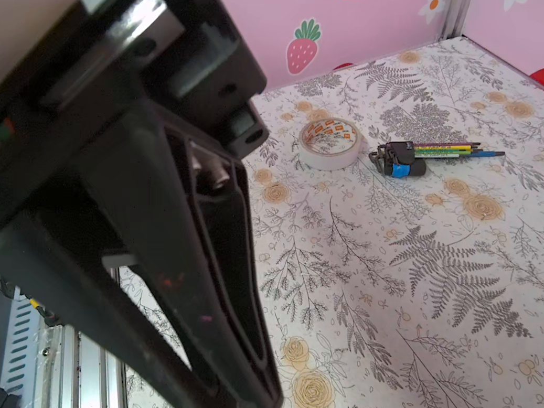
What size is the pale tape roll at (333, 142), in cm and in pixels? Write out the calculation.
True size ~ 9.4 cm
Opposite edges: (300, 144), (365, 144)
Size in the image = 365 - 300 = 65 px
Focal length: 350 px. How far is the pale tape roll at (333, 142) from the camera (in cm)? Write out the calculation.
Depth = focal length * true size / size in the image = 350 * 9.4 / 65 = 50.6 cm
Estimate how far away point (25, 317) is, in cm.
43.0
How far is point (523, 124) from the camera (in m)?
0.53
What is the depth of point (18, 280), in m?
0.09
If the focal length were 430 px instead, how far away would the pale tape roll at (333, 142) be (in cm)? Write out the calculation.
Depth = focal length * true size / size in the image = 430 * 9.4 / 65 = 62.2 cm
